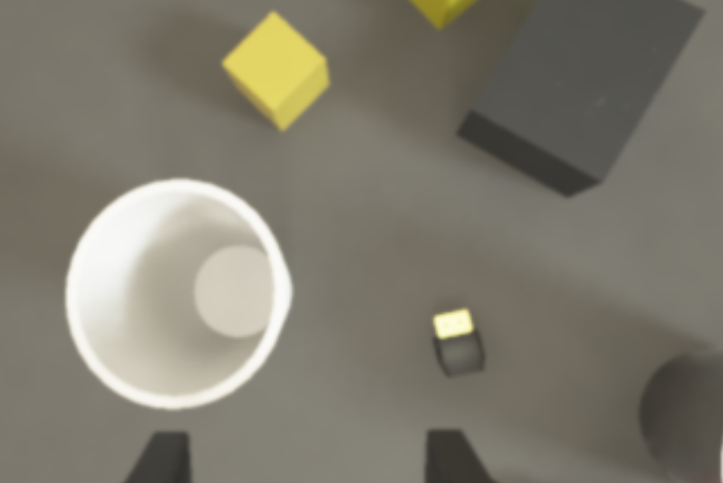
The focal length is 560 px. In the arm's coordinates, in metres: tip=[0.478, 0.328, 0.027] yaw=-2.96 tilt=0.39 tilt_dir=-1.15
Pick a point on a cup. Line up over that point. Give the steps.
Cup: at (176, 293)
Spot straight below the gripper: (330, 388)
Offset right in the image: about -0.066 m
Offset up in the image: about 0.045 m
Image right, in the arm's axes = (cos(yaw), sin(yaw)) = (cos(-2.96), sin(-2.96)) = (-0.984, -0.181)
Image up, in the arm's axes = (-sin(yaw), cos(yaw)) = (0.181, -0.984)
Move = offset right * image right + offset up * image up = -0.066 * (-0.984, -0.181) + 0.045 * (0.181, -0.984) = (0.073, -0.032) m
Target = tip + move = (0.478, 0.328) + (0.073, -0.032) = (0.551, 0.296) m
Length of the move = sqrt(0.073^2 + (-0.032)^2) = 0.080 m
Lined up already (within 0.02 m)? 0.080 >= 0.02, so no
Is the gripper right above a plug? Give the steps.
Plug: at (459, 344)
Spot straight below the gripper: (330, 388)
Offset right in the image: about 0.058 m
Offset up in the image: about 0.021 m
Image right, in the arm's axes = (cos(yaw), sin(yaw)) = (cos(-2.96), sin(-2.96)) = (-0.984, -0.181)
Image up, in the arm's axes = (-sin(yaw), cos(yaw)) = (0.181, -0.984)
Move = offset right * image right + offset up * image up = 0.058 * (-0.984, -0.181) + 0.021 * (0.181, -0.984) = (-0.053, -0.031) m
Target = tip + move = (0.478, 0.328) + (-0.053, -0.031) = (0.425, 0.297) m
Length of the move = sqrt((-0.053)^2 + (-0.031)^2) = 0.061 m
Lined up (within 0.02 m)? 0.061 >= 0.02, so no
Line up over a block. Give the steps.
Block: at (277, 70)
Spot straight below the gripper: (330, 388)
Offset right in the image: about -0.020 m
Offset up in the image: about 0.141 m
Image right, in the arm's axes = (cos(yaw), sin(yaw)) = (cos(-2.96), sin(-2.96)) = (-0.984, -0.181)
Image up, in the arm's axes = (-sin(yaw), cos(yaw)) = (0.181, -0.984)
Move = offset right * image right + offset up * image up = -0.020 * (-0.984, -0.181) + 0.141 * (0.181, -0.984) = (0.045, -0.135) m
Target = tip + move = (0.478, 0.328) + (0.045, -0.135) = (0.523, 0.193) m
Length of the move = sqrt(0.045^2 + (-0.135)^2) = 0.142 m
Lined up already (within 0.02 m)? 0.142 >= 0.02, so no
